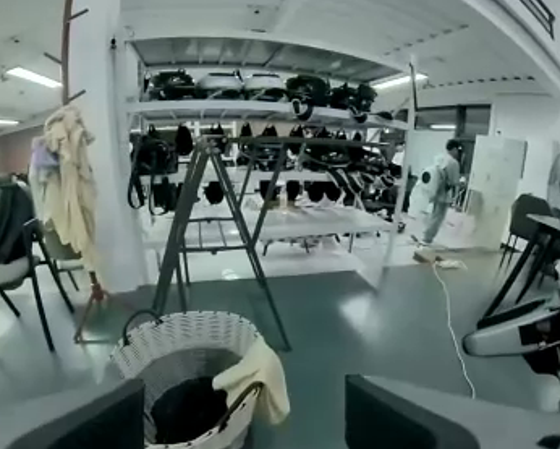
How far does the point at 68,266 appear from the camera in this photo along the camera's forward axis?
4.653 ft

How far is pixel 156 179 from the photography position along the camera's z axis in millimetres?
1346

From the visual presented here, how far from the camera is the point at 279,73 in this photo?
1.979 metres

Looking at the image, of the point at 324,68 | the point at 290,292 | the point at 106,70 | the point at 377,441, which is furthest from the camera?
the point at 324,68

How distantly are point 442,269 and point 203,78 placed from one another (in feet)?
8.194

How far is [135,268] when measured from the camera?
1393 mm

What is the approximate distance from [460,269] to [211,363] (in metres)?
2.451

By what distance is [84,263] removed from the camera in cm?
92.3

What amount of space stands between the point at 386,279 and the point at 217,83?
1.828 m

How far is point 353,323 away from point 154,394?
3.540ft

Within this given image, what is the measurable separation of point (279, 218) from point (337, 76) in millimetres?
1395

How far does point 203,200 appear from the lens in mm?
2168

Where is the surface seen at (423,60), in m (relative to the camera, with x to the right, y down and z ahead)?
(2.332, -2.664, 3.462)

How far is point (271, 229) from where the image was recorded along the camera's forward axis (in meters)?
1.753

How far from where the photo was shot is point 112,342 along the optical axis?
3.095ft

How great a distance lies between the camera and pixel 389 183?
179.2cm

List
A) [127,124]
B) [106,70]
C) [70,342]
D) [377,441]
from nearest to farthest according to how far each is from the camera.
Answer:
[377,441] < [70,342] < [106,70] < [127,124]

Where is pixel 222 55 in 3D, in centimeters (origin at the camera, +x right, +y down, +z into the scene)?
(-38.4, -125.7, 163.5)

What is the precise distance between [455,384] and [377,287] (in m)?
0.879

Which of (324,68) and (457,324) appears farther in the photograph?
(324,68)

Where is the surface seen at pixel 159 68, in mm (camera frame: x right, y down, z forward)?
(-903, -1267, 1673)

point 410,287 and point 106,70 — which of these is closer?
point 106,70

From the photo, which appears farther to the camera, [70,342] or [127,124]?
[127,124]
